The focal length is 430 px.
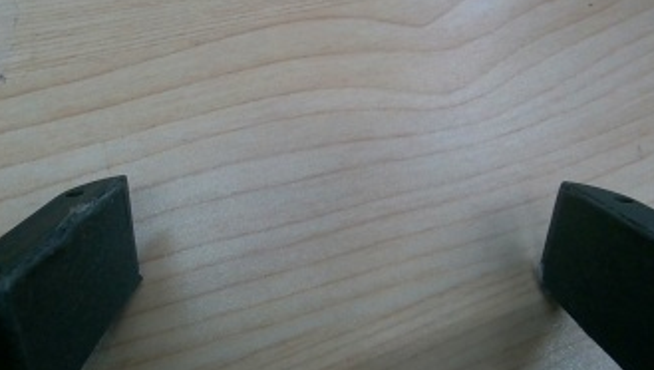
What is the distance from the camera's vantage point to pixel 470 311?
0.321 feet

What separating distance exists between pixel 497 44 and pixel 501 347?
86mm

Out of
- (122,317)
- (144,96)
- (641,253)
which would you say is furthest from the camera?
(144,96)

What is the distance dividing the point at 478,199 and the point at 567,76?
0.05 metres

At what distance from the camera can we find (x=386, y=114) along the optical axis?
118 mm

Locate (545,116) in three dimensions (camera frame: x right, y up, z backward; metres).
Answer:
(0.060, 0.019, -0.122)

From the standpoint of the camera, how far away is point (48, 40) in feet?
0.39

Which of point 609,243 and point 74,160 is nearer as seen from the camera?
point 609,243

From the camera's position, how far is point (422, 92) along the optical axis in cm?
12.2

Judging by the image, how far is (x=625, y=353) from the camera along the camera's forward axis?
0.241 feet

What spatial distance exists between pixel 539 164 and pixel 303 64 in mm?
69

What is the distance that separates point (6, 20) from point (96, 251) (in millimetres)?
99

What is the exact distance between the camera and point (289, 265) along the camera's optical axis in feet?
0.32

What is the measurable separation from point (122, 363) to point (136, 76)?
0.246ft

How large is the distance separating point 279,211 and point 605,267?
0.07 m

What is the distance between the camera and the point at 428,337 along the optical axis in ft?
0.31

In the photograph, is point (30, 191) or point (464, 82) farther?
point (464, 82)

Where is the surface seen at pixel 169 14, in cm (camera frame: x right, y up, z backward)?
(-4.8, 5.2, -12.8)

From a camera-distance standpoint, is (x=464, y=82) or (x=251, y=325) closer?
(x=251, y=325)

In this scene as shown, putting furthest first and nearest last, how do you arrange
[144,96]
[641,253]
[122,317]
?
1. [144,96]
2. [122,317]
3. [641,253]

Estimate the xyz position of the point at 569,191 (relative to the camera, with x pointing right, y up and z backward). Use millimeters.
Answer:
(45, -1, -84)

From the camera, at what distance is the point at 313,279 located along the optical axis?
3.86 inches

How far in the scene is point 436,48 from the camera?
0.13 metres
